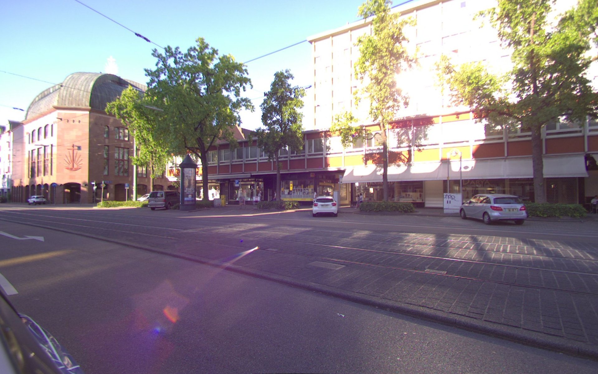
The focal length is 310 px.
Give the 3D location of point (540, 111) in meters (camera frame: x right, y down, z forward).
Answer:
(13.34, -3.93, 16.84)

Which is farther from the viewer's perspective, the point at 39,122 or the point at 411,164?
the point at 39,122

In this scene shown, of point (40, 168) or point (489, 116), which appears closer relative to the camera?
point (489, 116)

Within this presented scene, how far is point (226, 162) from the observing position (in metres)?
40.2

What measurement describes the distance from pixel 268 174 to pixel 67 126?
40917 mm

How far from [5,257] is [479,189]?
3439 cm

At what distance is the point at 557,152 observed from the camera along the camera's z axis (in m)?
21.5

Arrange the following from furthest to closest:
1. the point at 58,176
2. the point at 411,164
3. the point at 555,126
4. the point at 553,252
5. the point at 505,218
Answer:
the point at 58,176 > the point at 411,164 > the point at 555,126 > the point at 505,218 > the point at 553,252

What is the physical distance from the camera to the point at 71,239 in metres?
10.3

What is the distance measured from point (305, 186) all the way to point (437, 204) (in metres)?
18.1

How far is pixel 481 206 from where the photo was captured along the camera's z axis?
659 inches

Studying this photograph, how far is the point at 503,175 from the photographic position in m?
22.5

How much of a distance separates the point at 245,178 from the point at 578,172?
30.6m

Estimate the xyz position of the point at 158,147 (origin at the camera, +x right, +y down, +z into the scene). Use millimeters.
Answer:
(-17622, -4875, 40337)

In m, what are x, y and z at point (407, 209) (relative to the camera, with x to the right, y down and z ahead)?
(8.37, 1.71, 22.99)

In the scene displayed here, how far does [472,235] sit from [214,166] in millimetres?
34743

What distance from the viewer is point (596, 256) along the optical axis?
6785 mm

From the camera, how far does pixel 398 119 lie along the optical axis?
90.6 ft

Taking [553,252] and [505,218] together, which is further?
[505,218]

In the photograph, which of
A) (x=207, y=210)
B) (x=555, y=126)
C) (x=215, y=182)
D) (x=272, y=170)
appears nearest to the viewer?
(x=555, y=126)

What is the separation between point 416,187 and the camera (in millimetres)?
36014

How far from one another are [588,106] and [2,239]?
27152 mm

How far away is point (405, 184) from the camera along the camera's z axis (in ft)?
106
